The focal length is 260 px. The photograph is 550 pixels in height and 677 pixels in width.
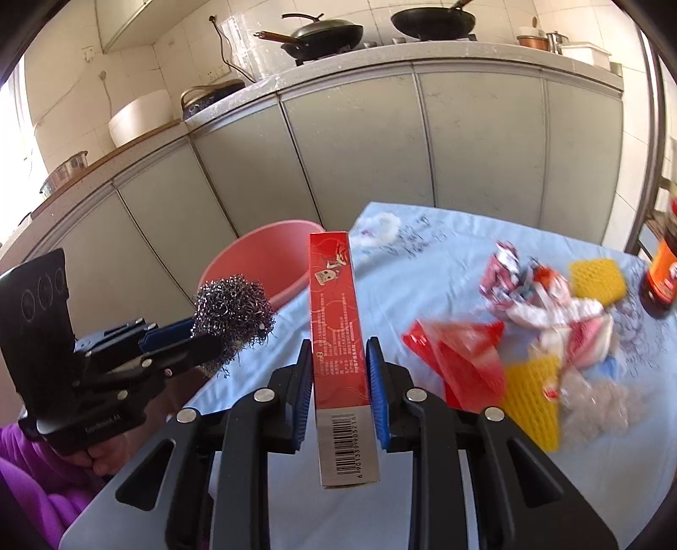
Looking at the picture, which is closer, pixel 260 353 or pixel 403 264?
pixel 260 353

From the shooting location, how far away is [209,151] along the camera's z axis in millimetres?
780

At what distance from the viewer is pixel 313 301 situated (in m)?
0.129

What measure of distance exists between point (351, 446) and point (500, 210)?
87.9 cm

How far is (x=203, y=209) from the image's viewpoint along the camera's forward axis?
2.791 ft

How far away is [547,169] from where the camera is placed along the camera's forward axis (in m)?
0.572

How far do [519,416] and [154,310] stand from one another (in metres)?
0.851

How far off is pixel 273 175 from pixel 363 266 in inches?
25.82

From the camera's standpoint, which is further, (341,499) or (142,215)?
(142,215)

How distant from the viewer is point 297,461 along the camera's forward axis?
0.172 metres

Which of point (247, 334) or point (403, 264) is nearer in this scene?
point (247, 334)

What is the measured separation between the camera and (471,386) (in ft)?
0.496

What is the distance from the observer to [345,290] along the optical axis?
0.134 m

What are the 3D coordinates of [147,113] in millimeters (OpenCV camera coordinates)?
(-791, -687, 691)

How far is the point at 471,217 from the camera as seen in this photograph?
32.3cm

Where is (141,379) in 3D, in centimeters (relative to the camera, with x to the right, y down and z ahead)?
(-10.6, 5.4, 10.3)

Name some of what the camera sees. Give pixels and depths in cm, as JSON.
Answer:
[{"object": "red box", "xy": [339, 339], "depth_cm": 11.8}, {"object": "table", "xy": [423, 275], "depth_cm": 28.9}]

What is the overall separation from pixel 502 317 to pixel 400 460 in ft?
0.458
